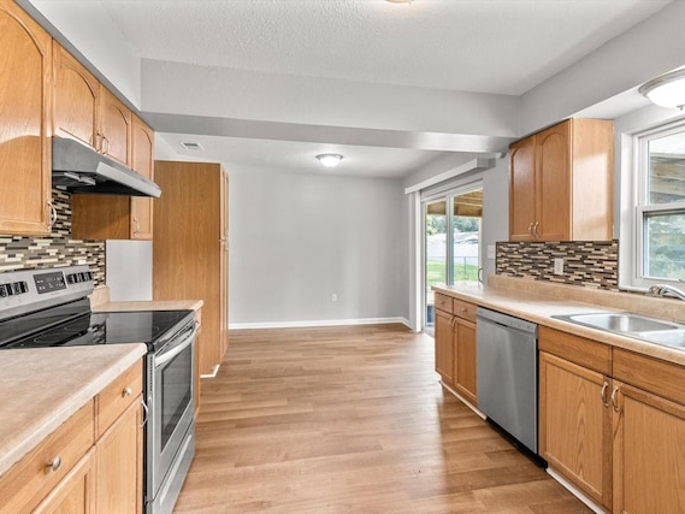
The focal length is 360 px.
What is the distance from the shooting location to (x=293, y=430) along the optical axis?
2.59 m

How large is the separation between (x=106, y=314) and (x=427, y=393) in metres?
2.56

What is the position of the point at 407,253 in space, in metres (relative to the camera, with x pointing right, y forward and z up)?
(1.06, 5.97, 0.06)

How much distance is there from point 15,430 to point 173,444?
1.15 metres

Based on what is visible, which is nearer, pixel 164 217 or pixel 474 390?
pixel 474 390

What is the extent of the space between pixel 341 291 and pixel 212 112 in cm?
387

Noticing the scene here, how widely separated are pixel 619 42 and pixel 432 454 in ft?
8.75

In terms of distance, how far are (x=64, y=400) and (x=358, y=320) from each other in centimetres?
517

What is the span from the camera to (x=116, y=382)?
1274mm

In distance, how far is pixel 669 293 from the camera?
5.86 feet

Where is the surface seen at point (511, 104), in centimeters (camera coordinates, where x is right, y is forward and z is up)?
(133, 289, 121)

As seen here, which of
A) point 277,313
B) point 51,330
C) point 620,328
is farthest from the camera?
point 277,313

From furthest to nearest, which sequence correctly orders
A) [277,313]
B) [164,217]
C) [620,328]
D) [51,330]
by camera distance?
[277,313]
[164,217]
[620,328]
[51,330]

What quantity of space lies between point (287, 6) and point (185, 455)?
2441mm

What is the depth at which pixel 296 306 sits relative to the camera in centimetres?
574

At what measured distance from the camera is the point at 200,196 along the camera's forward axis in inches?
138

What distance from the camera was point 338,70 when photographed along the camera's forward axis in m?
2.48

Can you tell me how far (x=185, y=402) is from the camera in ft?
6.74

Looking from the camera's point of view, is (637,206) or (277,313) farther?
(277,313)

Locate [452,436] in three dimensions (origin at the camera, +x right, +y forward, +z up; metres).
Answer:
(0.75, 2.51, -1.23)

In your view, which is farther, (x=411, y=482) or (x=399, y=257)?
(x=399, y=257)

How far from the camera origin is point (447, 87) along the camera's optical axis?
9.02 ft

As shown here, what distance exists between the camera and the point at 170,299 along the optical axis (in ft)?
11.5
